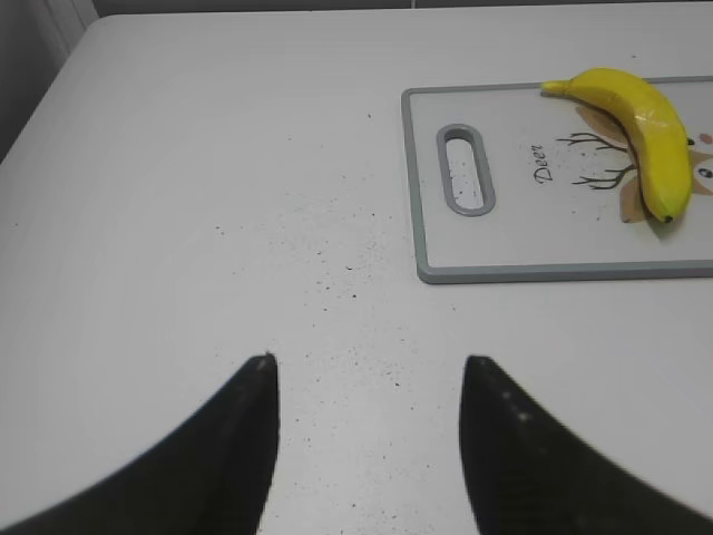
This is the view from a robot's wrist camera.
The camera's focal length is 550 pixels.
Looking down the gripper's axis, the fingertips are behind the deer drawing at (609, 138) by 38.7 centimetres.
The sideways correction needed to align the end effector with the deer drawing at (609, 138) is 21.5 centimetres to the right.
